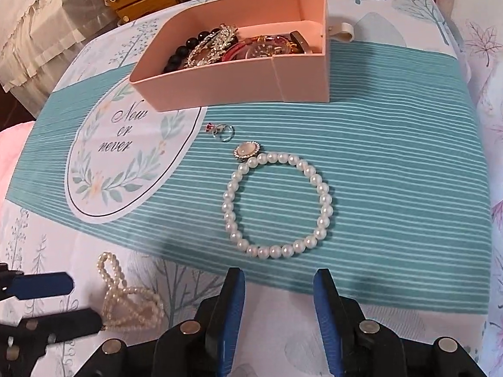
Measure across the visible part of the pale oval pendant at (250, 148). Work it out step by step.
Physical size ≈ 2.0 cm
Opposite edges: (233, 154), (260, 145)
Apparent size = sqrt((260 - 233)^2 + (154 - 145)^2) = 28 px
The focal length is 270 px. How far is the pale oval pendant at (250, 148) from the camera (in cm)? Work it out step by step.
Depth = focal length * physical size / apparent size = 270 * 2.0 / 28 = 19.3 cm
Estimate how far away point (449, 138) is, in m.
0.16
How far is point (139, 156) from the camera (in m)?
0.22
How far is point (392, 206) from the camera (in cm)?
15.8
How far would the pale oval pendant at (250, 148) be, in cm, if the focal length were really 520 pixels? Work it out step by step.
Depth = focal length * physical size / apparent size = 520 * 2.0 / 28 = 37.1 cm
